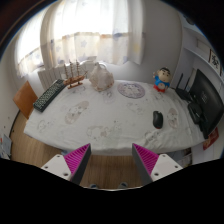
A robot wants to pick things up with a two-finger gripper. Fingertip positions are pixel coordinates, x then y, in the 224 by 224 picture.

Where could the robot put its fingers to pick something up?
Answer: [[151, 117], [163, 122]]

